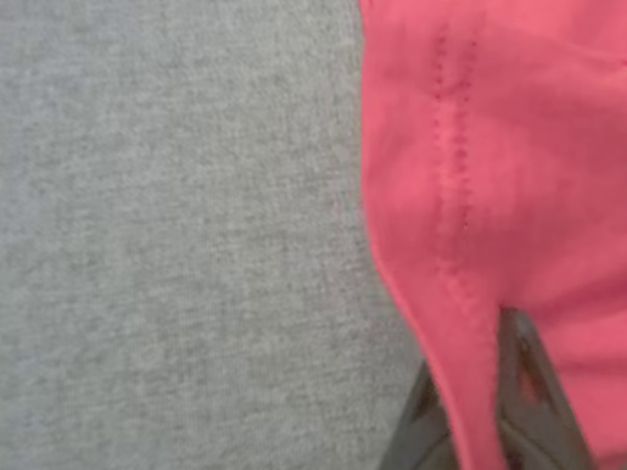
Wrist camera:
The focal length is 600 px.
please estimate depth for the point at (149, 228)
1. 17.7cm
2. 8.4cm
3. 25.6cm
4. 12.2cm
4
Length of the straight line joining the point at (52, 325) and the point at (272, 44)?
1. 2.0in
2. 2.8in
2
